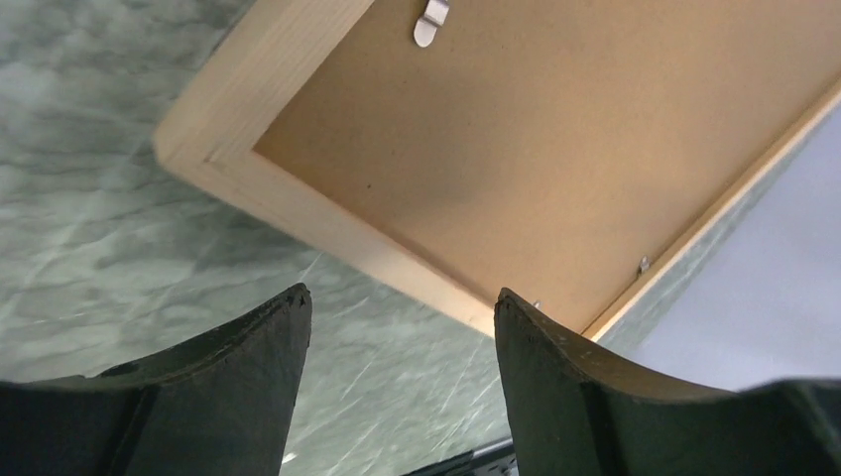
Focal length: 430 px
<question>How far in front of the tool tip does the wood strip @ column 818, row 113 sit along the tool axis, ignoring sideways offset? A rough figure will do.</question>
<answer>0.20 m</answer>
<question>Say whether the arm needs to shift left or right to align with the wood strip @ column 818, row 113.</question>
<answer>right</answer>
